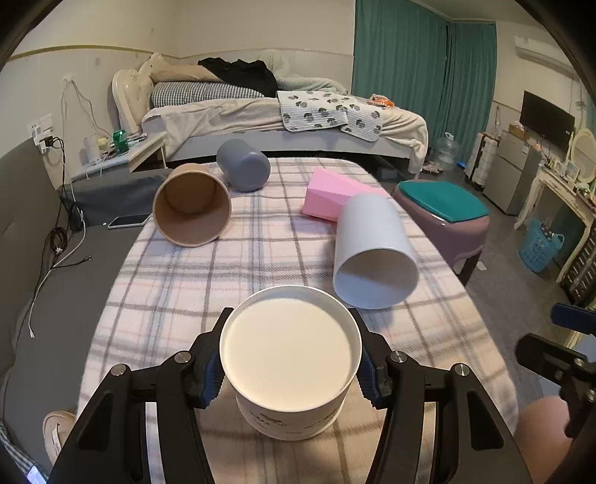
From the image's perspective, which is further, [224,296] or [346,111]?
[346,111]

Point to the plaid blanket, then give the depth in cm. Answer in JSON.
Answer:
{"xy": [261, 253], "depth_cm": 24.4}

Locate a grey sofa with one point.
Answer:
(67, 272)

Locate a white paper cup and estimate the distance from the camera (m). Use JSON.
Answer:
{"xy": [291, 369], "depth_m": 0.070}

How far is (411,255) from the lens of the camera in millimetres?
153

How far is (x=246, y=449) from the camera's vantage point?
0.104 metres

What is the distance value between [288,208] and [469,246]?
45.9cm

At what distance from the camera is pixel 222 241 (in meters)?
0.258

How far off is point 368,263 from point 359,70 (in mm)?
3119

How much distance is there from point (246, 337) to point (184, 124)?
1446 mm

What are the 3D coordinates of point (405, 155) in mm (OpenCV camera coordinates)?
(837, -713, 1391)

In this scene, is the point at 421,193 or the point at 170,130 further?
the point at 170,130

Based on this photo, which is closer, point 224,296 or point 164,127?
point 224,296

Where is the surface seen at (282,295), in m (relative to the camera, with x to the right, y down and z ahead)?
(-0.003, 0.016, 0.092)

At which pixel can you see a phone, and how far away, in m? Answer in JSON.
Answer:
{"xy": [129, 222], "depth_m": 0.618}

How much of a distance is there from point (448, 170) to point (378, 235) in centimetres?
291.0

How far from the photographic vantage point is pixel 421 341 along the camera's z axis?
0.165 meters

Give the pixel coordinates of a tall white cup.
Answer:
(373, 250)

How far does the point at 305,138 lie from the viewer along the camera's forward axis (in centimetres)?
126.9

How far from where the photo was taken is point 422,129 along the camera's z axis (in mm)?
1258

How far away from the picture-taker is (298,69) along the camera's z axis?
2044 millimetres

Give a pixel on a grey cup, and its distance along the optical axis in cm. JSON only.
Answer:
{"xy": [244, 166], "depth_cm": 31.8}

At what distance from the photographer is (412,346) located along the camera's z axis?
161mm
